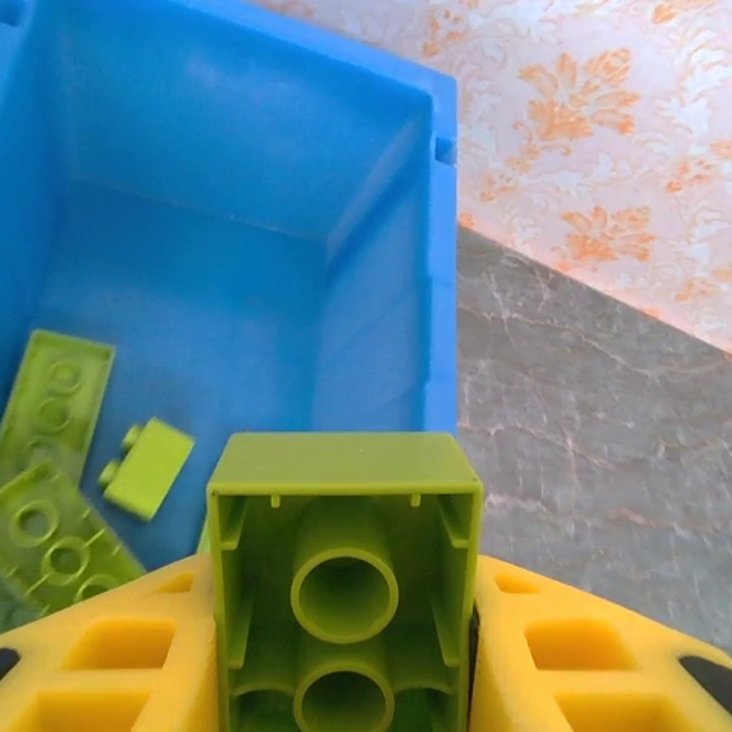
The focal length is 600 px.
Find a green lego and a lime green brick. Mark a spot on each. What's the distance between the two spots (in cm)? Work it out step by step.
Green lego: at (346, 534), depth ≈ 7.1 cm
Lime green brick: at (139, 481), depth ≈ 21.5 cm
Gap across the image ≈ 7.5 cm
Depth gap = 21.5 − 7.1 = 14.4 cm
Straight-line distance = √(gap across the image² + depth gap²) = √(7.5² + 14.4²) = 16.2 cm
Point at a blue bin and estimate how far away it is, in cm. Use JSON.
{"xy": [200, 186], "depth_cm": 27.8}
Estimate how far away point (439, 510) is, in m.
0.07
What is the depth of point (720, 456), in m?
0.37
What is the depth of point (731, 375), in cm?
39.7
